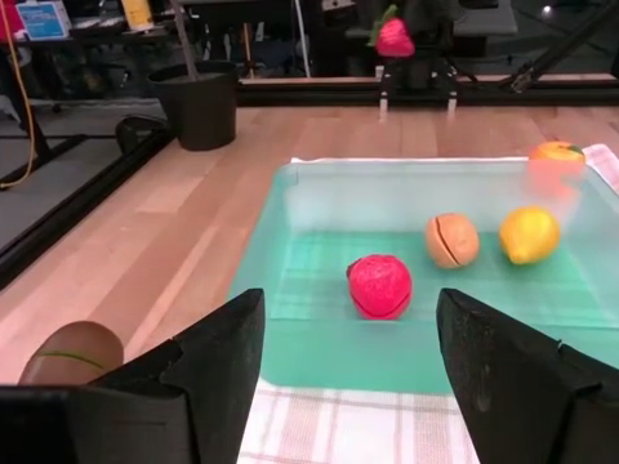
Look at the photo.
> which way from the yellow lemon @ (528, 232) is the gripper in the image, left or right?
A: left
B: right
A: left
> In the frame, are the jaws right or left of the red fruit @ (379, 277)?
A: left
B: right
A: left
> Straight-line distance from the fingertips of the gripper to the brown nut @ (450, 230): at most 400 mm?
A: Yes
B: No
A: Yes
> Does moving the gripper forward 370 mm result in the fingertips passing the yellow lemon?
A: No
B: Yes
B: Yes
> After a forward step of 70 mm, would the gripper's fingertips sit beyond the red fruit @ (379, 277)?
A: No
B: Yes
A: No
